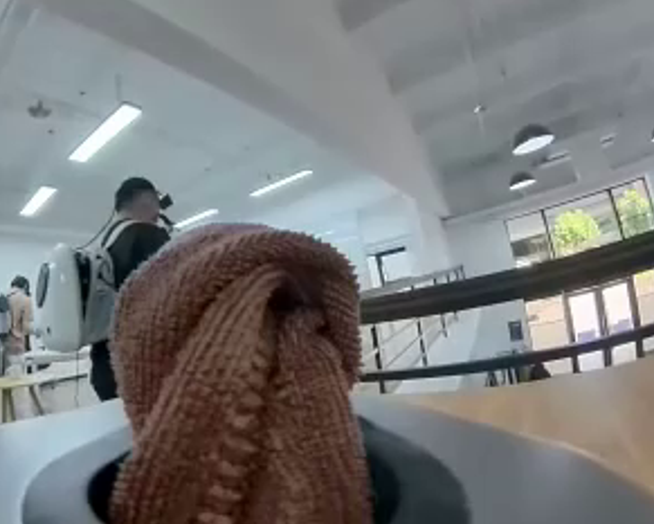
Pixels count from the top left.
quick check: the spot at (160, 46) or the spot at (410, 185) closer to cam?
the spot at (160, 46)
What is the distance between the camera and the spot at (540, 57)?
4.21m
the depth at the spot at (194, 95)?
3.76m
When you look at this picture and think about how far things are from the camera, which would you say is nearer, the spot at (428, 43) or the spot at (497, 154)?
the spot at (428, 43)
